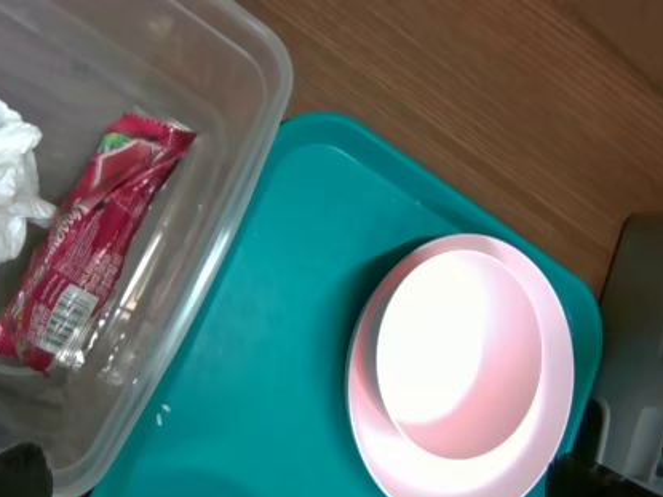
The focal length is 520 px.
Check: the red wrapper lies to the left of the end effector? Answer in JSON. -> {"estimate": true}
gripper pushed 200 mm where it points... still short of the red wrapper? Answer in JSON. -> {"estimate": false}
